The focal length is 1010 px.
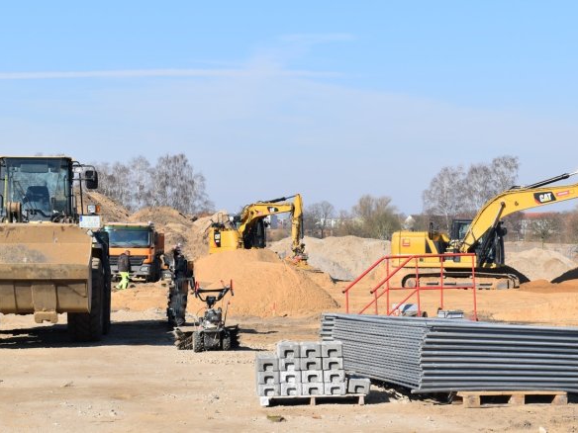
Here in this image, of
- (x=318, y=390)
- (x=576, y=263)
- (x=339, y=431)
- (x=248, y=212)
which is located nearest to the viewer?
(x=339, y=431)

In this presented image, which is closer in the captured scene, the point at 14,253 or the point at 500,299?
the point at 14,253

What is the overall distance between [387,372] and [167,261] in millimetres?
9406

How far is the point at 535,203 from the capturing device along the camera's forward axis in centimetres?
3442

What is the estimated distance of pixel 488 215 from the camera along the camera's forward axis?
35.1 m

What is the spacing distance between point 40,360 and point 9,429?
6.24 meters

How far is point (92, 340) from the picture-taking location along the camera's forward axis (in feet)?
60.8

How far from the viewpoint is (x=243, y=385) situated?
43.7ft

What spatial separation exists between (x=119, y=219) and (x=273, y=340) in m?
49.6

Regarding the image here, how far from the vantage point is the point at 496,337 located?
37.7ft

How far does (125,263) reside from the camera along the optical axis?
1490 inches

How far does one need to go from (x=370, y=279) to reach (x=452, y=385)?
3609cm

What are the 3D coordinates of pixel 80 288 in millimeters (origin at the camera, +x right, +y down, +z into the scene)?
(-3199, 1104, 15695)

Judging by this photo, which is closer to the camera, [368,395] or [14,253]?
[368,395]

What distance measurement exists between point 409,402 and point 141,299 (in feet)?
66.2

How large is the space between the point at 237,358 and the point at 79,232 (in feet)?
11.2

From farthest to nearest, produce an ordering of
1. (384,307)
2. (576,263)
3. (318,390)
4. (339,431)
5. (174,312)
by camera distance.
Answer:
(576,263), (384,307), (174,312), (318,390), (339,431)

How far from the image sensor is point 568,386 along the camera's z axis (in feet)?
38.2

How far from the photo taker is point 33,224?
17010 millimetres

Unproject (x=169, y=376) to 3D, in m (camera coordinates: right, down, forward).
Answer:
(-1.67, 2.24, 14.25)

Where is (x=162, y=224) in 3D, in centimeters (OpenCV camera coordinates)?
(-857, 57, 6916)

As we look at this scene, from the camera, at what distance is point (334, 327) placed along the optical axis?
14.4 meters

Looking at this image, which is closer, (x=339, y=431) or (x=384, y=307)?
(x=339, y=431)
